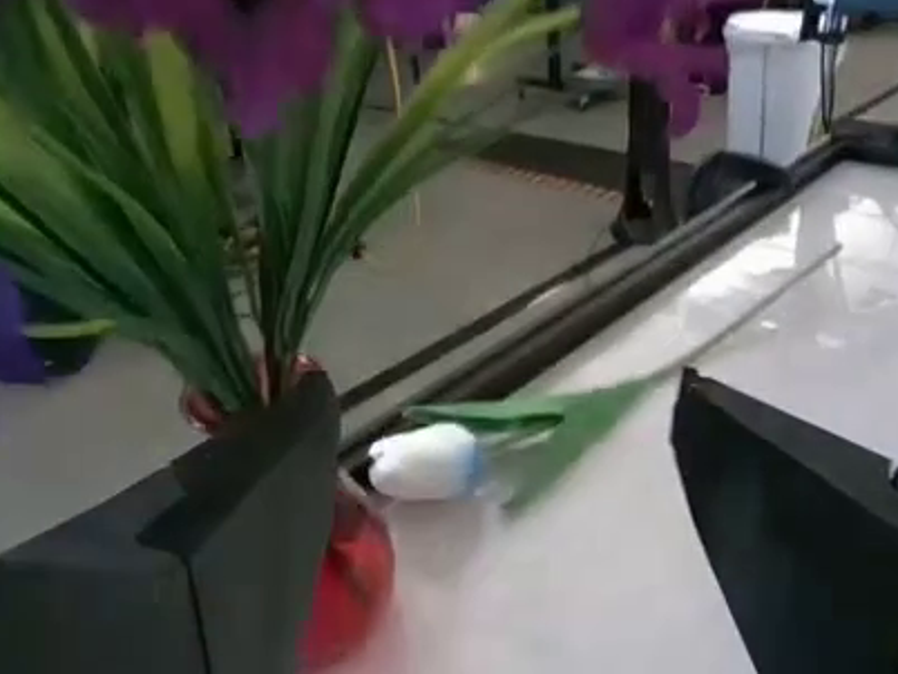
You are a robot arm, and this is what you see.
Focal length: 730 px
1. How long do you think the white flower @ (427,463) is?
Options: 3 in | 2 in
2 in
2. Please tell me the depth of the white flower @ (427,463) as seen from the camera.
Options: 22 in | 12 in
12 in
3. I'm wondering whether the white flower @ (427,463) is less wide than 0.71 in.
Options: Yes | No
No
